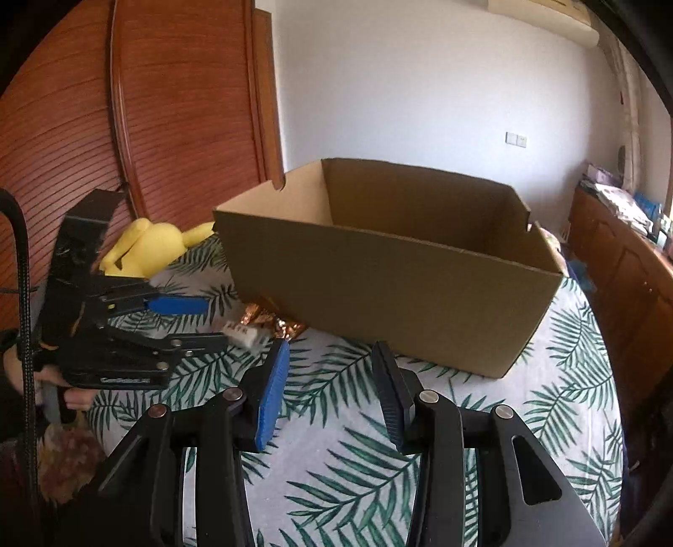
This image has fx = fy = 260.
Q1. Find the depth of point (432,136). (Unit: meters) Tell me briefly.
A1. 1.601 m, roughly.

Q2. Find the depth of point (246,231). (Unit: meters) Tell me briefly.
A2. 0.222 m, roughly.

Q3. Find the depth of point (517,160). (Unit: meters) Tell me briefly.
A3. 1.393 m, roughly.

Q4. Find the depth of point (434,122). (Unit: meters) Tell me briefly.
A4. 1.529 m, roughly.

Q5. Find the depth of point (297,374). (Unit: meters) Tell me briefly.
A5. 0.221 m, roughly.

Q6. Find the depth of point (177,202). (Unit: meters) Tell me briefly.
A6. 0.820 m, roughly.

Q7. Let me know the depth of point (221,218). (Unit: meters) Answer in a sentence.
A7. The depth is 0.230 m.

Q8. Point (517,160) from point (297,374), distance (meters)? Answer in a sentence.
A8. The distance is about 2.076 m.

